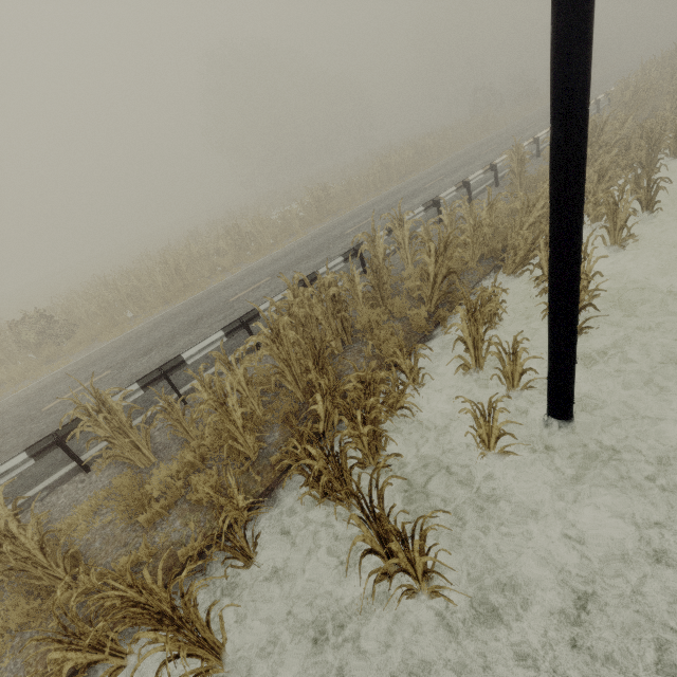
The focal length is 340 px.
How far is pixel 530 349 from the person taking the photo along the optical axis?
6312 millimetres

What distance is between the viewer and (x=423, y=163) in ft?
79.7

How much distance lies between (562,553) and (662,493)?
136 centimetres

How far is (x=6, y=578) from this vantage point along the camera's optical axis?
4809mm

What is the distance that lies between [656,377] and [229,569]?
21.6 ft

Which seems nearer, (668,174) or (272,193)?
(668,174)

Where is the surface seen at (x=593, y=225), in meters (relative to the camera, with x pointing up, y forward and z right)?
(2.93, 8.79, 6.63)

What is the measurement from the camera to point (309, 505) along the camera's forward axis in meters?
4.86

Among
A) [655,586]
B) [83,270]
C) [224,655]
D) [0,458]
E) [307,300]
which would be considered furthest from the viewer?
[83,270]

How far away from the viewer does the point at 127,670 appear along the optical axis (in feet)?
12.3

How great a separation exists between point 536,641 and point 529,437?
2365 millimetres

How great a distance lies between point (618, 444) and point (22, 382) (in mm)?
17392

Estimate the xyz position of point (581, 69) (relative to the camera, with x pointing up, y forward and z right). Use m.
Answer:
(1.99, 2.51, 1.80)

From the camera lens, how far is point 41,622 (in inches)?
163

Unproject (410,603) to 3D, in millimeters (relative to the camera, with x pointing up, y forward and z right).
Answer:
(-2796, 3572, 765)

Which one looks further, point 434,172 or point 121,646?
point 434,172

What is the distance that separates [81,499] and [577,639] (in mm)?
7099

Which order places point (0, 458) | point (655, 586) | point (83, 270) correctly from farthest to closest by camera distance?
point (83, 270) → point (0, 458) → point (655, 586)

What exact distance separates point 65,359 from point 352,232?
12.5 m

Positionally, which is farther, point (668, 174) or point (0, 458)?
point (668, 174)
